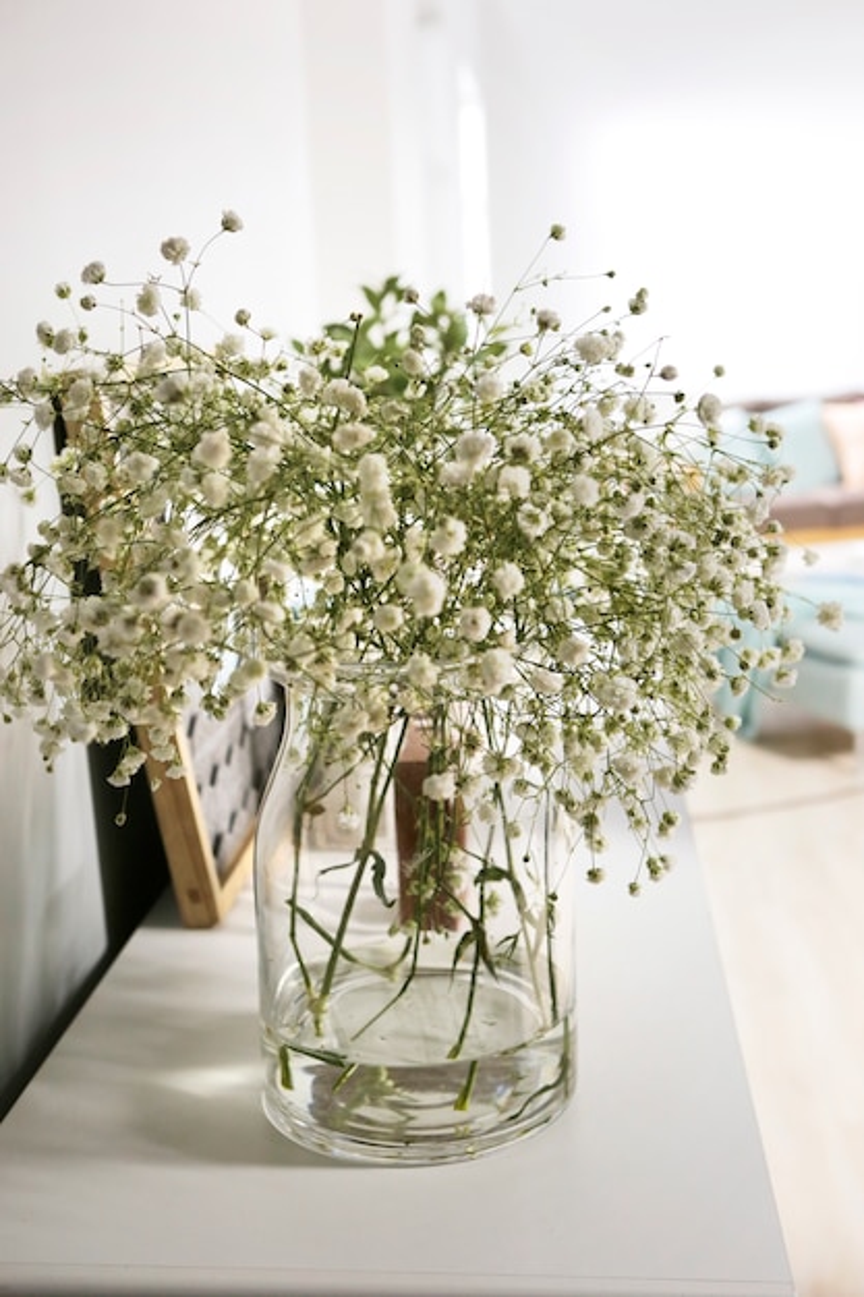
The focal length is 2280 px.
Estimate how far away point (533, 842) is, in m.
1.281
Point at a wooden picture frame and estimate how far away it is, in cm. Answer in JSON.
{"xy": [204, 784], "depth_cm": 155.8}
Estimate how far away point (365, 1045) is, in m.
1.261
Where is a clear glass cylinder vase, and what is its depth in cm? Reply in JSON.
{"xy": [413, 927], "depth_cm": 124.8}
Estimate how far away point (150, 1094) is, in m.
1.323
